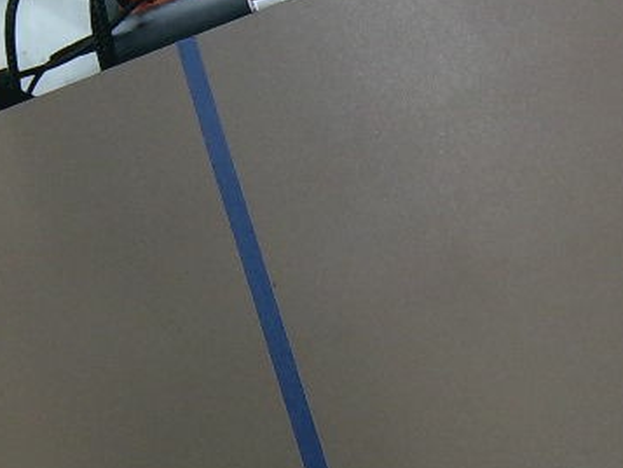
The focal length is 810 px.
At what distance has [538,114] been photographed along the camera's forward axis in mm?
373

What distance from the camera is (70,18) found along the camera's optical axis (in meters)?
0.54

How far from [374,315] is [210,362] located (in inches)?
3.15

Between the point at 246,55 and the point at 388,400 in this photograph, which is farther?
the point at 246,55

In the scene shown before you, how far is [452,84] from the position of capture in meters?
0.38

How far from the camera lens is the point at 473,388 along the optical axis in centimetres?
35.4

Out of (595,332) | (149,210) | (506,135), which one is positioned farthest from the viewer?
(149,210)

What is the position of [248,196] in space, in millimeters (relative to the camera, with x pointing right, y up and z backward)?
(-30, 18, -390)

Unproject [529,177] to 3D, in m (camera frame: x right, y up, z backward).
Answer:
(0.101, 0.026, -0.368)

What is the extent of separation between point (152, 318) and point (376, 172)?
0.13m

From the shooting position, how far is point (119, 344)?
38.8 centimetres

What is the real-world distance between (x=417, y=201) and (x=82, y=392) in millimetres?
182

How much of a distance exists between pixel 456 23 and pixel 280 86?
0.295 ft

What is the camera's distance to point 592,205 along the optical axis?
0.36 metres

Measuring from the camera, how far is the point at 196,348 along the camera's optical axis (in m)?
0.38

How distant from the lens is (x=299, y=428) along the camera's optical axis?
365 mm

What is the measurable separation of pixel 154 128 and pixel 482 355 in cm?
19.3

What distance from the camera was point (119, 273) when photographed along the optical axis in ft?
1.29

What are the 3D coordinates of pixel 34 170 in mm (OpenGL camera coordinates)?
(-137, 31, -413)

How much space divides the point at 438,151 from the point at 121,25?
0.729ft

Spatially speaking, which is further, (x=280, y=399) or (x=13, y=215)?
(x=13, y=215)

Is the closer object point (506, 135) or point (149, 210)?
point (506, 135)

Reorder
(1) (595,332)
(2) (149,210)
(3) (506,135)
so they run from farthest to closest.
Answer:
(2) (149,210) > (3) (506,135) > (1) (595,332)
